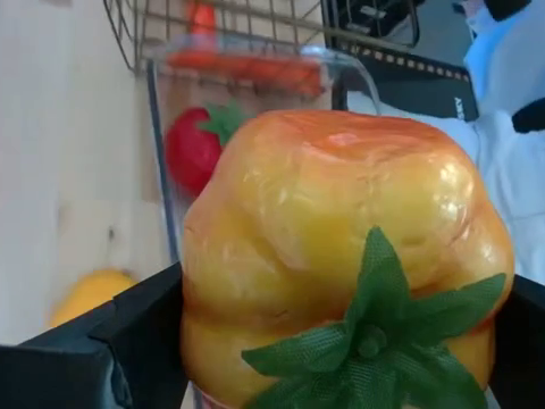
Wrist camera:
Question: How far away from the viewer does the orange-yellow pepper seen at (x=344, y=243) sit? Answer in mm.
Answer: 63 mm.

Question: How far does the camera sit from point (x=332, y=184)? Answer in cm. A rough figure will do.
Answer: 6 cm.

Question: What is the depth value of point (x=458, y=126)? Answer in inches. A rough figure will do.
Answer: 23 in.

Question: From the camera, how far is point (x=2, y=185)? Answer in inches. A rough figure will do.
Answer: 10 in.

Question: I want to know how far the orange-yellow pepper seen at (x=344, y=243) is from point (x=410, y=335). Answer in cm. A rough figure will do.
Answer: 2 cm.

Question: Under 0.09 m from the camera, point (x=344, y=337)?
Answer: Yes.

